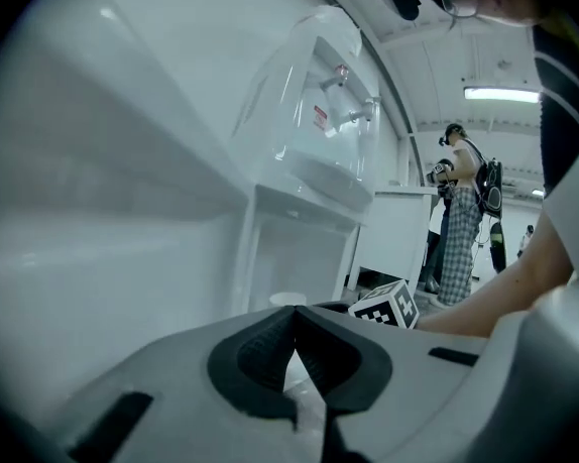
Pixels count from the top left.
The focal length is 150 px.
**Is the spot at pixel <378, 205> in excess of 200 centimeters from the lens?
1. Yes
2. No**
2

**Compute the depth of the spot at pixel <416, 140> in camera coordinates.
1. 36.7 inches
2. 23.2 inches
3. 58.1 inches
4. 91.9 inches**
4

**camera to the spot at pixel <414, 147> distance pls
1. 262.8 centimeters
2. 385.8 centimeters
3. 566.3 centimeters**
1

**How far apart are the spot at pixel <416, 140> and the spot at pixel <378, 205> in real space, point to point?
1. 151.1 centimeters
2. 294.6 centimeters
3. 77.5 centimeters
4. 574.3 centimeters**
2

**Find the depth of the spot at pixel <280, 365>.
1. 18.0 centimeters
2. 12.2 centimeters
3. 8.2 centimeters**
3

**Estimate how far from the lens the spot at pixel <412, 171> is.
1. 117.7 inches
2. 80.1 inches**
1

